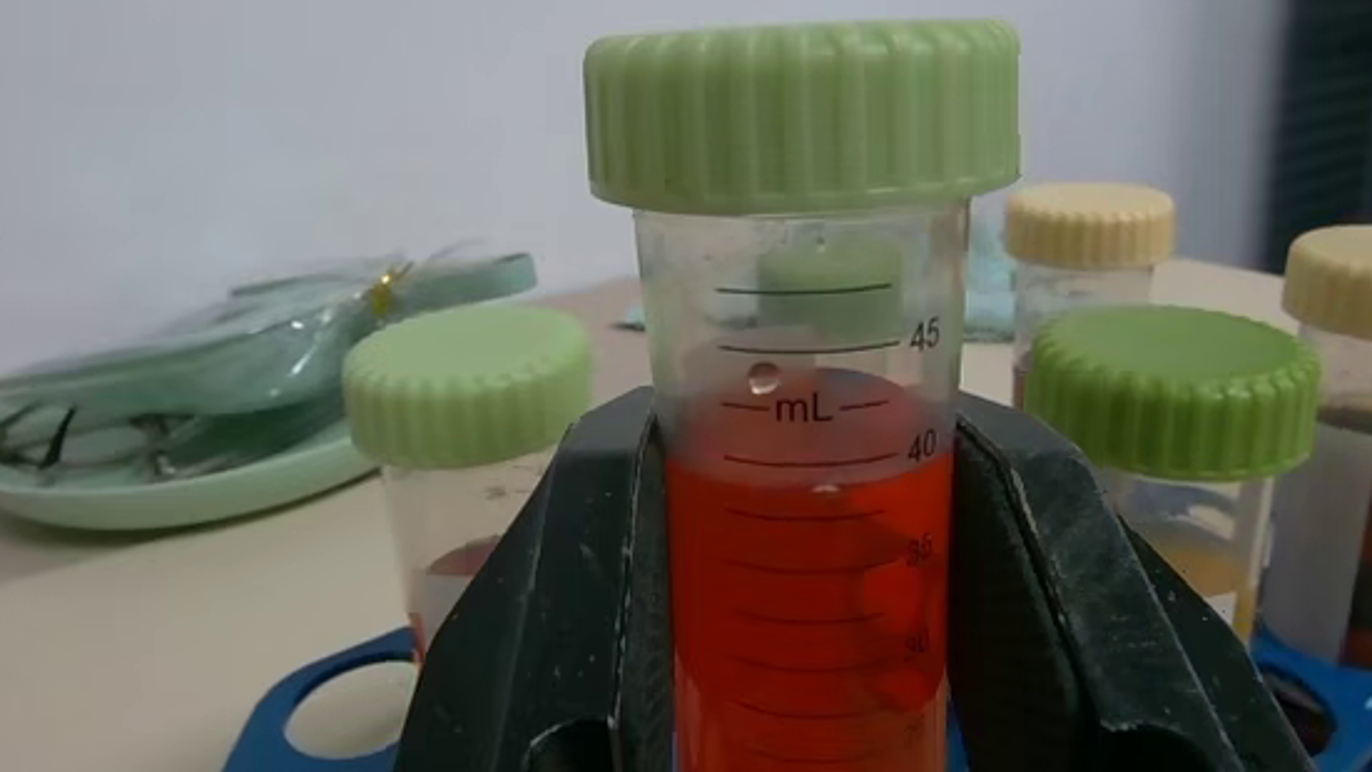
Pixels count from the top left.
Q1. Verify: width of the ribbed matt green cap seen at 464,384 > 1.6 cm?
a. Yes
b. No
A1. a.

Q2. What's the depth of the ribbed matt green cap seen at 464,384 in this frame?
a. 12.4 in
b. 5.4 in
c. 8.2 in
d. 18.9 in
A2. b.

